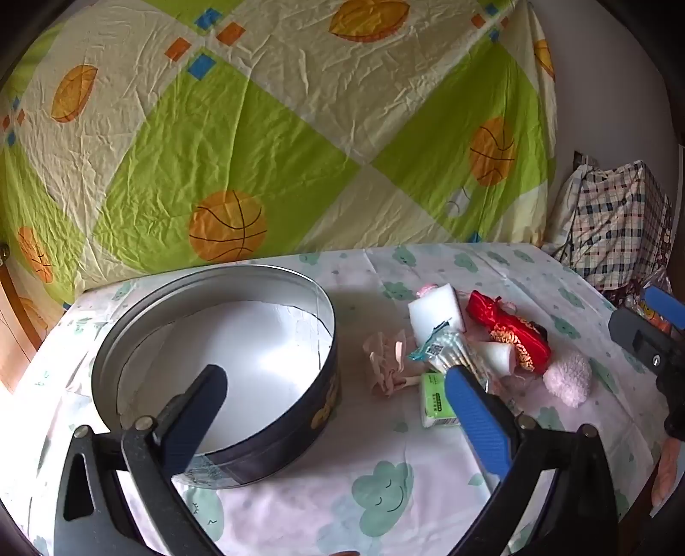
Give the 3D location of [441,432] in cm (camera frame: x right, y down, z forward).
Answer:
(9.4, 12.4, 19.4)

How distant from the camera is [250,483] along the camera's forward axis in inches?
6.33

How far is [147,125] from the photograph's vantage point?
0.280 m

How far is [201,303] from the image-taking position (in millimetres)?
346

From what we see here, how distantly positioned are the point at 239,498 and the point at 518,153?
741 millimetres

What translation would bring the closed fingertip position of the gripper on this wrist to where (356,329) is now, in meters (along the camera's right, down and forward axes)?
(0.027, 0.011, 0.189)

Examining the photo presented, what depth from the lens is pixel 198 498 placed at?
142 millimetres

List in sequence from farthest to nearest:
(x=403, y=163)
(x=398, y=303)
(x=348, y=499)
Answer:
(x=403, y=163) > (x=398, y=303) > (x=348, y=499)

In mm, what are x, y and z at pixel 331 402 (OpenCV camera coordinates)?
(-3, 95, 213)

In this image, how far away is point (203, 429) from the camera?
78mm

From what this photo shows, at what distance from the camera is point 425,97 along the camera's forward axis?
34.2 cm

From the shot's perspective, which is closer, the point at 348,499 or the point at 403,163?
the point at 348,499

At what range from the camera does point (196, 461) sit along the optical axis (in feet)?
0.400

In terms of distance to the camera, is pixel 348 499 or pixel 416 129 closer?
pixel 348 499

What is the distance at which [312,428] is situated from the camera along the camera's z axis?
0.186m

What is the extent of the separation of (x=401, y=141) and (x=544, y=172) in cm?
37.8

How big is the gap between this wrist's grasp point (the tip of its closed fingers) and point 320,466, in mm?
117

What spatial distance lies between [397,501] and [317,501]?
2.37 inches

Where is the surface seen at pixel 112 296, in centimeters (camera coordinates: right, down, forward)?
(-47.5, 0.9, 40.9)

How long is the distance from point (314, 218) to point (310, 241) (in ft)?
0.165

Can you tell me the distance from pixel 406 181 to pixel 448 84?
0.725 ft

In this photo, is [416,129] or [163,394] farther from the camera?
[416,129]

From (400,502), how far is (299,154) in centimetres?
45.7

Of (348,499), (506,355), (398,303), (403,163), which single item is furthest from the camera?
(403,163)

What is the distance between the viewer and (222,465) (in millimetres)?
134

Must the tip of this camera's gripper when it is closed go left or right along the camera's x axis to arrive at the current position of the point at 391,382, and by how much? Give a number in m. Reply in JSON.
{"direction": "right", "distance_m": 0.051}

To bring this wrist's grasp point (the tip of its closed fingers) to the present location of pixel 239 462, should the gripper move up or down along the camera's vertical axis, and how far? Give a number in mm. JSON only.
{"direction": "down", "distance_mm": 80}
